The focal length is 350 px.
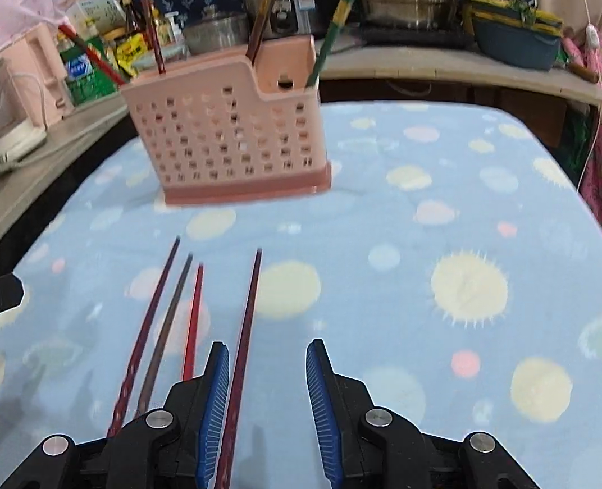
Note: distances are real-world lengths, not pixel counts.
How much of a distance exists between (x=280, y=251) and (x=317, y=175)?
0.094 meters

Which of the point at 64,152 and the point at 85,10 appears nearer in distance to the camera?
the point at 64,152

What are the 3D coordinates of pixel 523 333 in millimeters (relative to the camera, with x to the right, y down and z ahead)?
(153, 56, 197)

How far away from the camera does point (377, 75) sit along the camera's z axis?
57.9 cm

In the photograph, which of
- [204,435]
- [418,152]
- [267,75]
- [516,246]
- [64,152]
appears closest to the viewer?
[204,435]

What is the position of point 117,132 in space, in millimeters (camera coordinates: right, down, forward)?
(-352, -226, 589)

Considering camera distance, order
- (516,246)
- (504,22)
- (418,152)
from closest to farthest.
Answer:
(516,246) → (418,152) → (504,22)

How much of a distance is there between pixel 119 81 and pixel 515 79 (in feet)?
2.173

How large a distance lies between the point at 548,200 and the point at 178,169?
38.5 centimetres

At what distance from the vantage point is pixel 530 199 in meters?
0.296

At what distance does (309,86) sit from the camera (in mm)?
278

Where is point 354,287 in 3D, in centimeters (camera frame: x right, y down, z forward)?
(3.9, 3.0, 25.0)

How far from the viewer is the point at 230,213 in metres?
0.337

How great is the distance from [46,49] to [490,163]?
828 mm

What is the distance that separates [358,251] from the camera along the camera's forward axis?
27.4cm

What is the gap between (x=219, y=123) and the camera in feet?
0.981

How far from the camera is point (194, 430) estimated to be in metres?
0.072

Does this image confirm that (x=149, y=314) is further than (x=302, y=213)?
No

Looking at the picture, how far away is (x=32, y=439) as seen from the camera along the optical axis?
0.569 ft

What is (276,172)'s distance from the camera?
1.089 feet

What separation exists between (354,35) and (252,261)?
87.0 centimetres

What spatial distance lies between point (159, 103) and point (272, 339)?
233 millimetres

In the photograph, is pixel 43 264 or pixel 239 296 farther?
pixel 43 264
